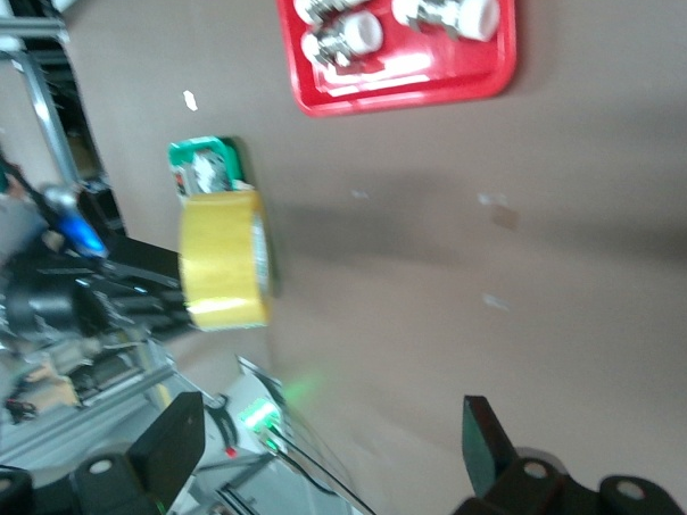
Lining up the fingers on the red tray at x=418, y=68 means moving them 7.3 cm to the right and 22.0 cm up.
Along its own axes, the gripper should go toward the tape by 9.1 cm to the left and 2.1 cm up.
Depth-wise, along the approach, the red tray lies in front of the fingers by 36.7 cm.
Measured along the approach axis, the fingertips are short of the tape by 20.4 cm.
